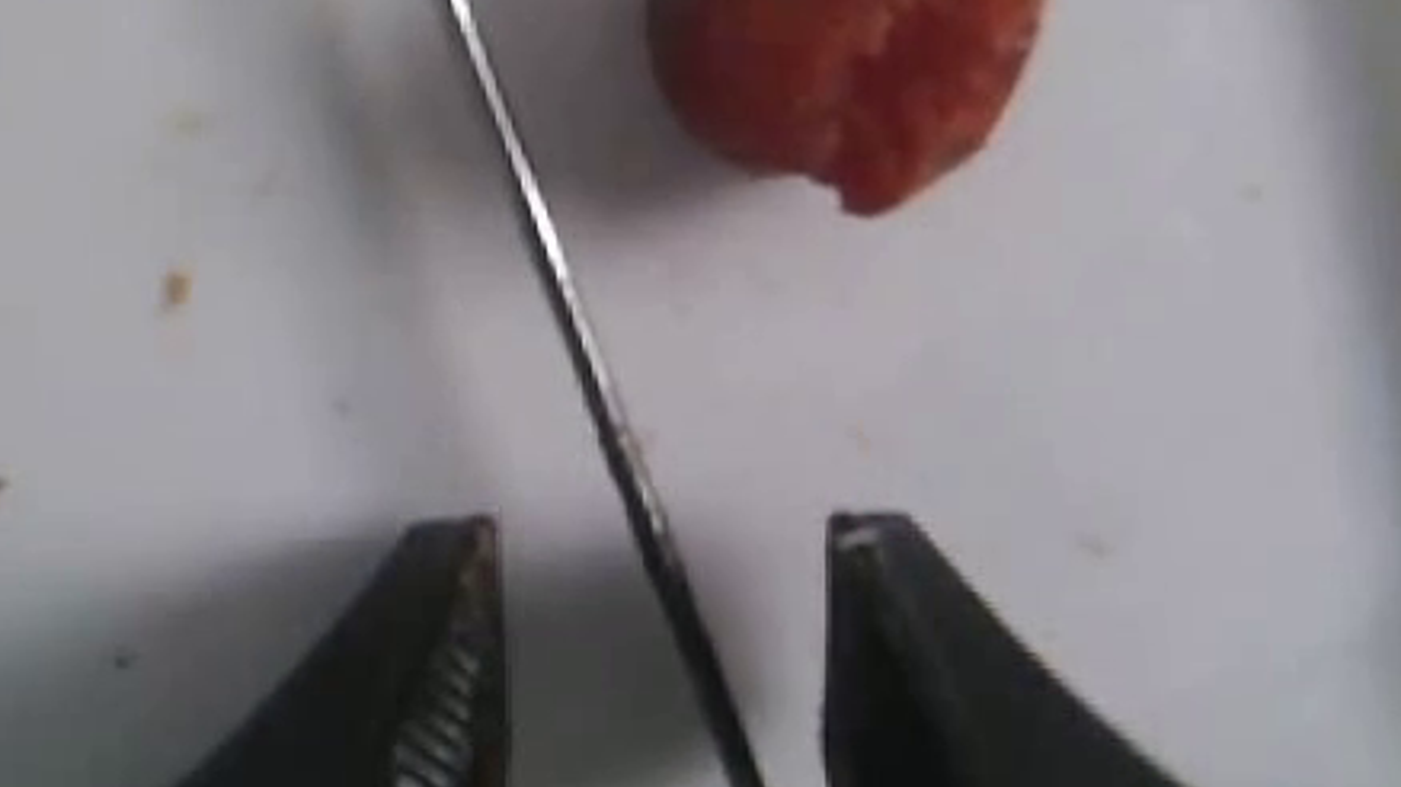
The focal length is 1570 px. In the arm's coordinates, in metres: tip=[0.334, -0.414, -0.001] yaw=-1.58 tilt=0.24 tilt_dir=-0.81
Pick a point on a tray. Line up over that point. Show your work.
Tray: at (1261, 372)
Going straight down, the gripper lands at: (655, 600)
Offset right in the picture ≈ 0.051 m
Offset up in the picture ≈ 0.016 m
Picture right, in the arm's axes = (cos(yaw), sin(yaw)) = (cos(-1.58), sin(-1.58)) = (-0.009, -1.000)
Picture up, in the arm's axes = (-sin(yaw), cos(yaw)) = (1.000, -0.009)
Move = offset right * picture right + offset up * picture up = 0.051 * (-0.009, -1.000) + 0.016 * (1.000, -0.009) = (0.016, -0.051) m
Goal = tip + move = (0.334, -0.414) + (0.016, -0.051) = (0.350, -0.465) m
Length of the move = sqrt(0.016^2 + (-0.051)^2) = 0.053 m
Lined up before the move (within 0.02 m)? 0.053 >= 0.02, so no
